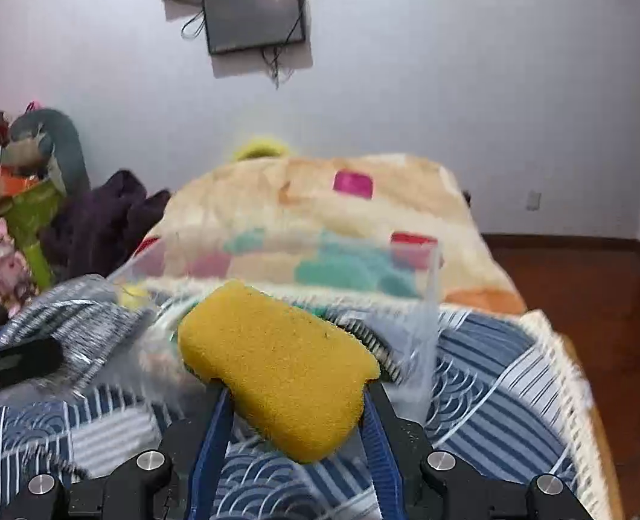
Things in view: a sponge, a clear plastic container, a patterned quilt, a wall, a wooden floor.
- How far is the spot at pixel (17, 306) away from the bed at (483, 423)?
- 1111 millimetres
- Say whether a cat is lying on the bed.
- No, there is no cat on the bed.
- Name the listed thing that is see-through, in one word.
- Container
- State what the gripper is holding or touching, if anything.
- A yellow sponge
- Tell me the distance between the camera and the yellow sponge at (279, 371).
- 95 millimetres
